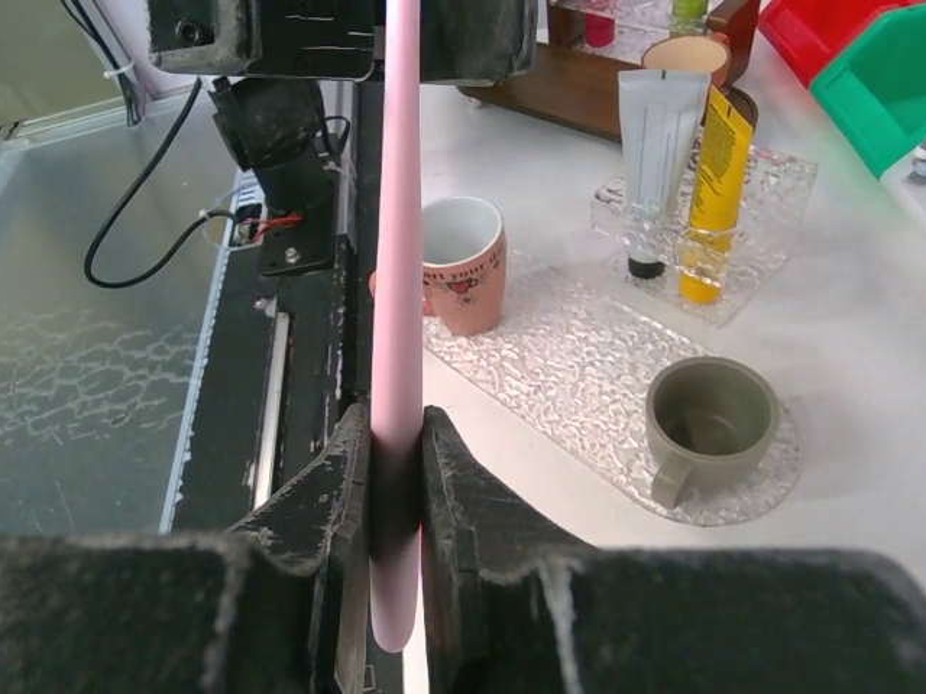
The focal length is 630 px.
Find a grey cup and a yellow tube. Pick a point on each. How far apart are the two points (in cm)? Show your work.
Grey cup: at (714, 405), depth ≈ 36.3 cm
Yellow tube: at (727, 129), depth ≈ 33.6 cm
Difference across the image ≈ 15.2 cm
Depth difference = 36.3 - 33.6 = 2.7 cm
Total distance = sqrt(difference across the image^2 + depth difference^2) = sqrt(15.2^2 + 2.7^2) = 15.4 cm
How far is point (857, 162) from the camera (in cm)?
48.9
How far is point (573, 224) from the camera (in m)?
0.518
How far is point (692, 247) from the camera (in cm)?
38.2
